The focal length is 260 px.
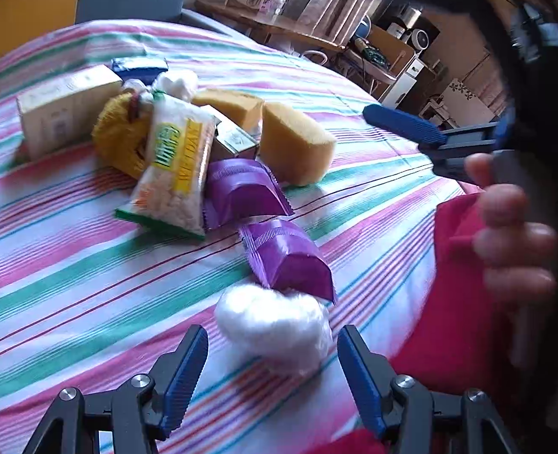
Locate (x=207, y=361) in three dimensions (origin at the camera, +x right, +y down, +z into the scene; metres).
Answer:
(-0.041, 0.077, 0.132)

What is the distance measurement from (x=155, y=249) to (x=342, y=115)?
1.307 feet

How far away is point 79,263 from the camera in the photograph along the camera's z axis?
0.435 ft

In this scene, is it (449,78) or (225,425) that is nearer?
(225,425)

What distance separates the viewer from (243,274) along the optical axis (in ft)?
0.578

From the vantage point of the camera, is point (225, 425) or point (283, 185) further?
point (283, 185)

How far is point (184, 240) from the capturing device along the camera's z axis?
0.570 feet

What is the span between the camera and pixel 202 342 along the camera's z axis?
10.4 cm

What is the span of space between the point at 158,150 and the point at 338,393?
19.6 cm

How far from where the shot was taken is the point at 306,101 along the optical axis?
0.403 m

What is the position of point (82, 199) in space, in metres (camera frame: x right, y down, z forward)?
(-0.148, -0.026, 0.158)

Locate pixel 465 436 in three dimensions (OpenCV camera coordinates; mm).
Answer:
(55, 58, 42)

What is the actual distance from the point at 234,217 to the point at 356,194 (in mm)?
162

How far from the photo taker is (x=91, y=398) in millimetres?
57

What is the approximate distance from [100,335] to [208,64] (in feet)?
1.339

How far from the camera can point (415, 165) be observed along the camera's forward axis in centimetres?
44.7

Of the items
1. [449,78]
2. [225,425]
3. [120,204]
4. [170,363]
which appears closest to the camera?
[170,363]

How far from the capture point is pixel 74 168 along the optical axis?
0.169m

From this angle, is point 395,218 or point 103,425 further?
point 395,218

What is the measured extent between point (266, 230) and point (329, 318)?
83 mm

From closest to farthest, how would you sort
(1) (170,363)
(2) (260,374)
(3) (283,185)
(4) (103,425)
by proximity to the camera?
(4) (103,425), (1) (170,363), (2) (260,374), (3) (283,185)

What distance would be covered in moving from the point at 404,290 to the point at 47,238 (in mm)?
309

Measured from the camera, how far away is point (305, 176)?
0.782 feet
